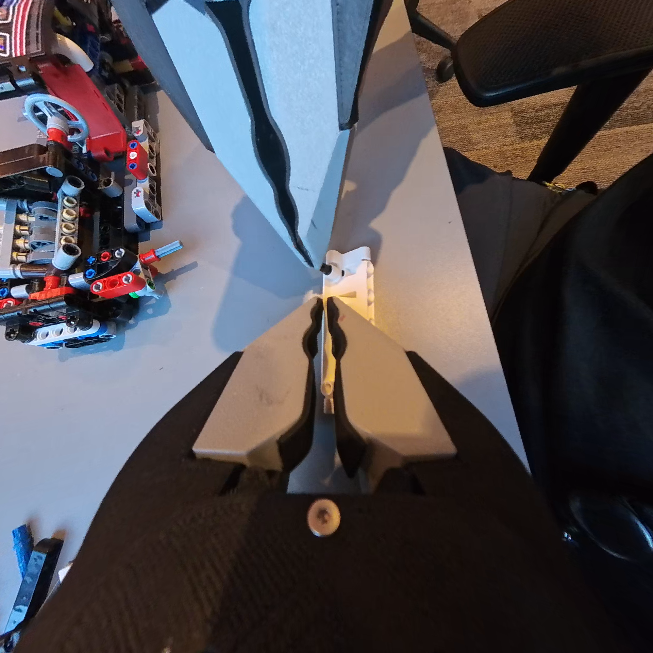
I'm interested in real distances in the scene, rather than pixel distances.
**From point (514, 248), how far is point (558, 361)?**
13 cm.

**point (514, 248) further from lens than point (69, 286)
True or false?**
True.

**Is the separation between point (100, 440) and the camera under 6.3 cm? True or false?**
False.

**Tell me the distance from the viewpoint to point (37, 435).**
15 cm.

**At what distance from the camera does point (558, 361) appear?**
16 cm.

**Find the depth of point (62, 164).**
13 cm.

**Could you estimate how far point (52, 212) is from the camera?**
15 cm.

